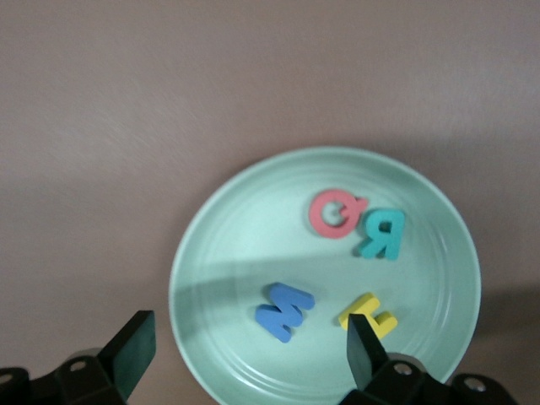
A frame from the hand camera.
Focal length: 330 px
### Looking at the image, how far left or right of the fingertips is the mint plate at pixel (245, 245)?
Best guess: 0.009 metres left.

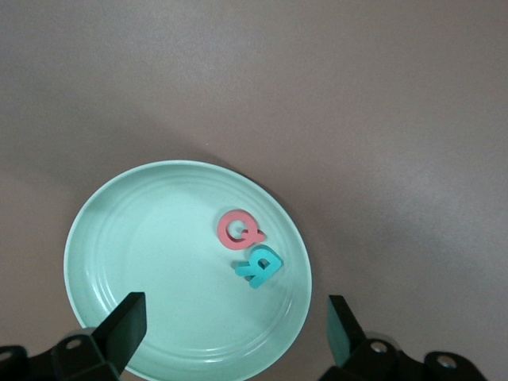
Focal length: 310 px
### Looking at the image, how far left or right of the fingertips is the pale mint green round plate at pixel (144, 239)?
Best guess: 0.085 metres left.

